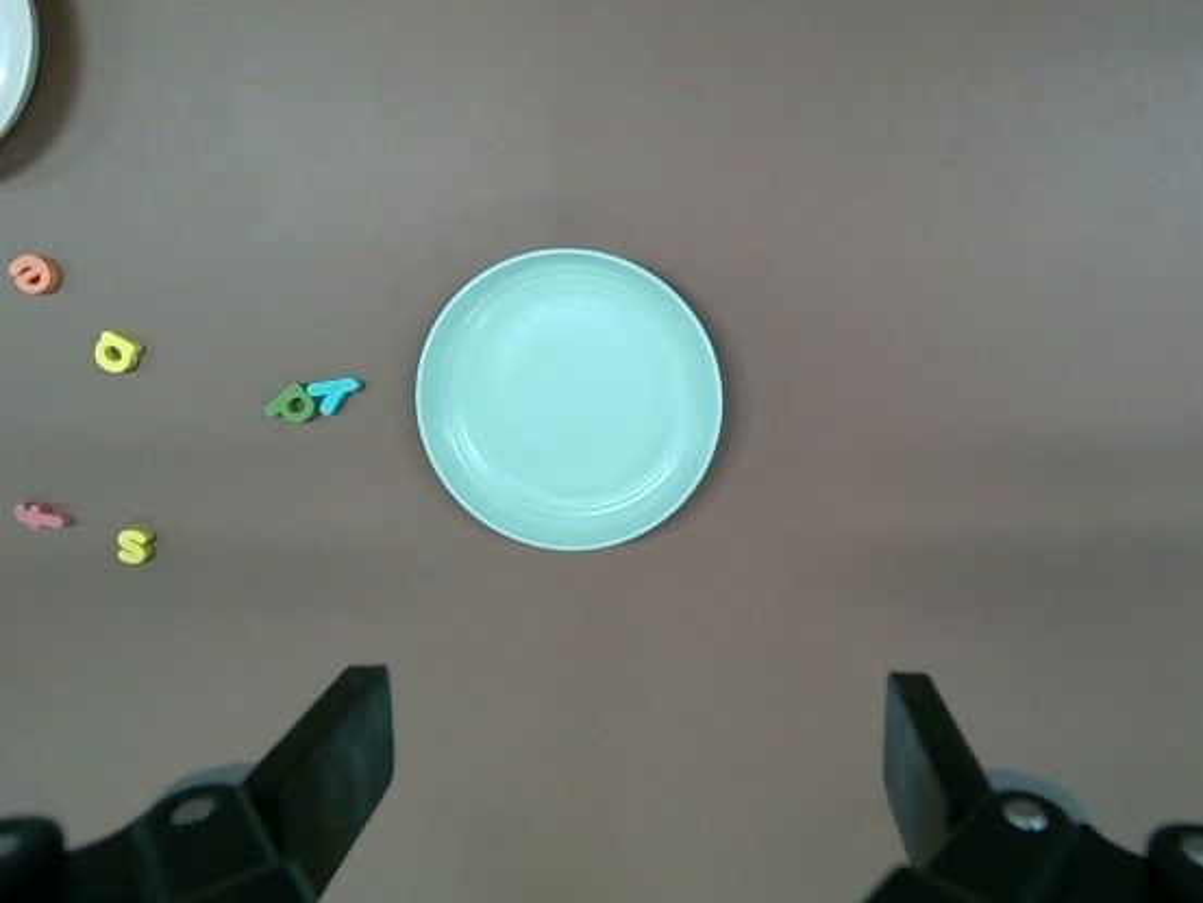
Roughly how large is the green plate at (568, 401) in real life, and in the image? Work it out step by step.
True size ≈ 20.1 cm
Edges: (416, 400), (725, 400)
Apparent size = 725 - 416 = 309 px
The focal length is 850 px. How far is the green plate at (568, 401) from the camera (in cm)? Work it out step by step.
Depth = focal length * true size / apparent size = 850 * 20.1 / 309 = 55.3 cm
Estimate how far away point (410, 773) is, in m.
0.613
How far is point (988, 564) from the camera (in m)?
0.580
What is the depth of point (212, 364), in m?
0.572
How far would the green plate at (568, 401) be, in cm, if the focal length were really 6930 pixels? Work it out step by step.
Depth = focal length * true size / apparent size = 6930 * 20.1 / 309 = 450.8 cm
